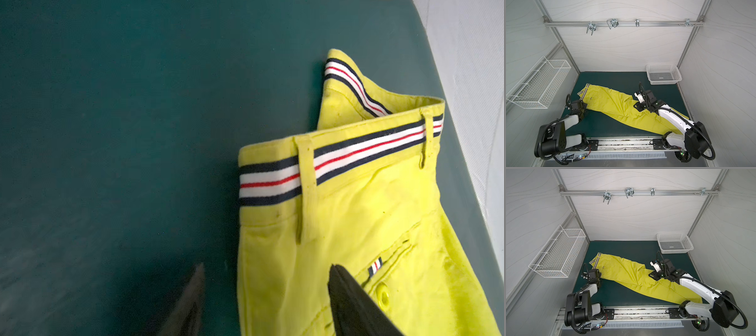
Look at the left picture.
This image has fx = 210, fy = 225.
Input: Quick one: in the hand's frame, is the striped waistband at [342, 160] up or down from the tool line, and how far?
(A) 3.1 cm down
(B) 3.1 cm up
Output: B
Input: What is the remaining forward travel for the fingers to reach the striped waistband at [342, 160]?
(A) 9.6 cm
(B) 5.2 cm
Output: B
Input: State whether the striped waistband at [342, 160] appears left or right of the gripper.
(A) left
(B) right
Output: B
